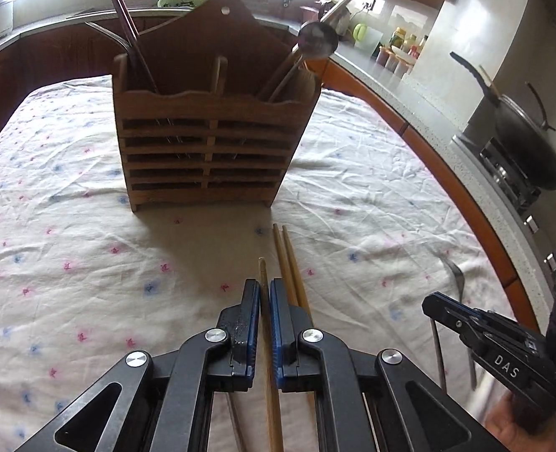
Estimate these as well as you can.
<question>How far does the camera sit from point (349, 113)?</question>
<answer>roughly 49.8 centimeters</answer>
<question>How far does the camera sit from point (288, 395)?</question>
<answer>roughly 15.7 centimeters</answer>
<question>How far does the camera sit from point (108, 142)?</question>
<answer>roughly 24.9 centimeters</answer>
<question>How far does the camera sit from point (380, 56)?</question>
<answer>roughly 94.7 centimeters</answer>
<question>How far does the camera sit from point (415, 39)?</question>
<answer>roughly 89.6 centimeters</answer>
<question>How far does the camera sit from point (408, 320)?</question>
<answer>roughly 22.6 centimeters</answer>
